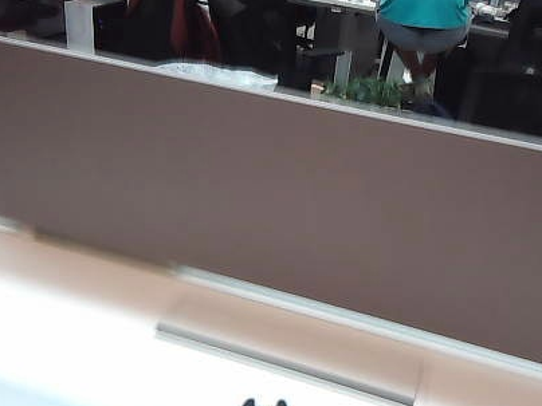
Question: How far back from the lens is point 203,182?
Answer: approx. 35.2 inches

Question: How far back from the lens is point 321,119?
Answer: approx. 30.9 inches

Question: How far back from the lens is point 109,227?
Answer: approx. 39.4 inches

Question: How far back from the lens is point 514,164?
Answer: approx. 28.4 inches

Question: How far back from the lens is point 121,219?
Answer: approx. 38.7 inches

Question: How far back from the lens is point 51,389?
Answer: approx. 30.8 inches

